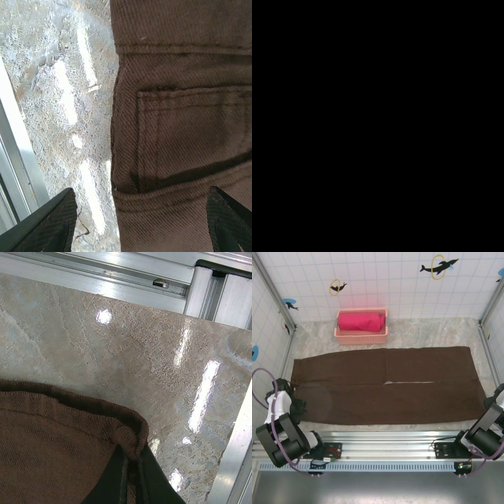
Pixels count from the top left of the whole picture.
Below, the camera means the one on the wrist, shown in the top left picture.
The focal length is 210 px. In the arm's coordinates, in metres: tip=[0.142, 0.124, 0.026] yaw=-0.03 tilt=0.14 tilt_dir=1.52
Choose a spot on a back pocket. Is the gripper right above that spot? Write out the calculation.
Back pocket: pixel (201, 131)
Where the gripper would land: (141, 179)
Gap right in the image ≈ 0.033 m
Gap up in the image ≈ 0.025 m
Image right, in the arm's axes = (cos(yaw), sin(yaw)) = (cos(-0.03), sin(-0.03)) = (1.000, -0.030)
Image up, in the arm's axes = (-sin(yaw), cos(yaw)) = (0.030, 1.000)
Move = gap right × image right + gap up × image up = 0.033 × (1.000, -0.030) + 0.025 × (0.030, 1.000) = (0.034, 0.024) m
New position = tip + move = (0.142, 0.124) + (0.034, 0.024) = (0.176, 0.148) m
Distance to move = √(0.034² + 0.024²) = 0.042 m
Lined up (within 0.02 m)? 0.042 ≥ 0.02, so no
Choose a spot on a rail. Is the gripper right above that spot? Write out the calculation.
Rail: pixel (2, 136)
Where the gripper would land: (141, 179)
Gap right in the image ≈ -0.077 m
Gap up in the image ≈ 0.022 m
Image right, in the arm's axes = (cos(yaw), sin(yaw)) = (cos(-0.03), sin(-0.03)) = (1.000, -0.030)
Image up, in the arm's axes = (-sin(yaw), cos(yaw)) = (0.030, 1.000)
Move = gap right × image right + gap up × image up = -0.077 × (1.000, -0.030) + 0.022 × (0.030, 1.000) = (-0.076, 0.024) m
New position = tip + move = (0.142, 0.124) + (-0.076, 0.024) = (0.066, 0.148) m
Distance to move = √((-0.076)² + 0.024²) = 0.080 m
Lined up (within 0.02 m)? 0.080 ≥ 0.02, so no
